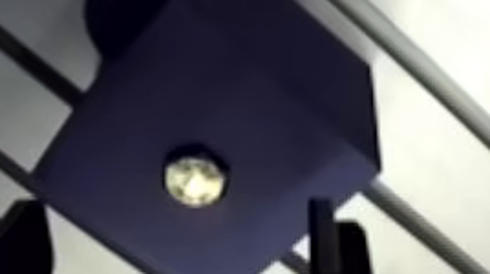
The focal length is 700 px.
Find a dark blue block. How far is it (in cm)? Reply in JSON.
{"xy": [233, 79], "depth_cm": 18.1}
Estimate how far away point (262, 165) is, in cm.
19.4
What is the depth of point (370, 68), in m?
0.250
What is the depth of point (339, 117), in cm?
19.7
